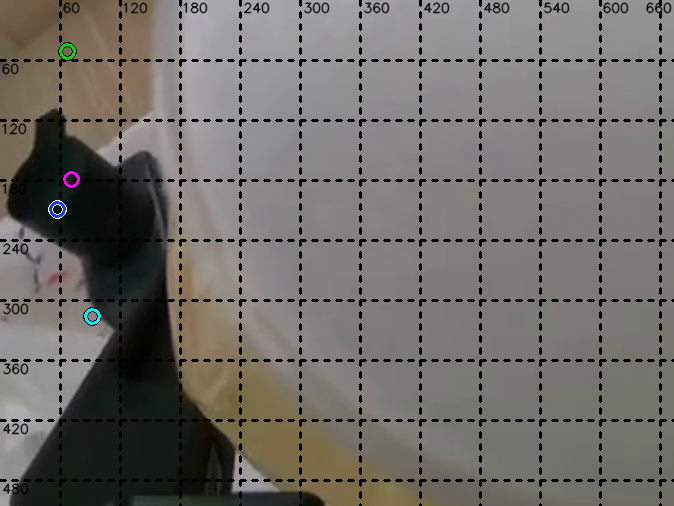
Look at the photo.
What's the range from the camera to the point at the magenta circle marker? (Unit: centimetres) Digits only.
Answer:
20.0
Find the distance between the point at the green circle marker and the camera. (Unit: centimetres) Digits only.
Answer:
50.4
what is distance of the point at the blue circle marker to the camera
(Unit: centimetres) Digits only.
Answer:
19.9
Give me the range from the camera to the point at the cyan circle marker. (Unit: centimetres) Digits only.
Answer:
31.2
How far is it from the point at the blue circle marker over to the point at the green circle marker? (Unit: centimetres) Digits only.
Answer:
35.8
